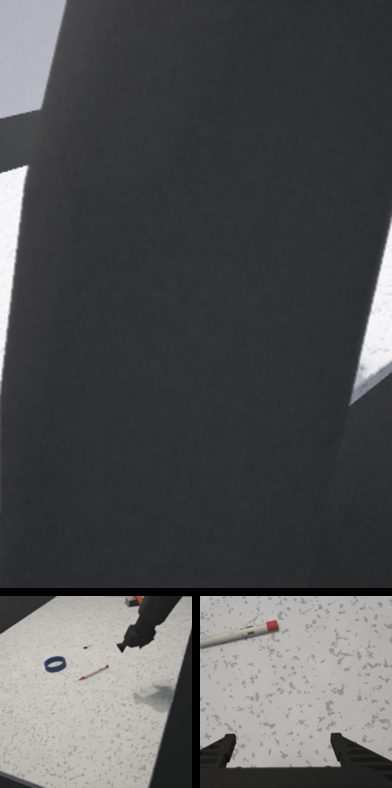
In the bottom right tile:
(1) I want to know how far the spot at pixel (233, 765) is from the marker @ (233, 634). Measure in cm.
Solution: Around 17.5 centimeters.
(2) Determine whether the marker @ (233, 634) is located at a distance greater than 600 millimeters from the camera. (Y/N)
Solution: N.
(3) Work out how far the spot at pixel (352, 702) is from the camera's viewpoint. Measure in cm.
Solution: Around 27.5 centimeters.
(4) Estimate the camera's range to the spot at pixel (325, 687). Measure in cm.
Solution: Around 28.0 centimeters.
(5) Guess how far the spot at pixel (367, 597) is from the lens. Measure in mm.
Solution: Around 299 millimeters.
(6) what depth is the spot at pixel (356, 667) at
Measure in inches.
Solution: Around 11.1 inches.
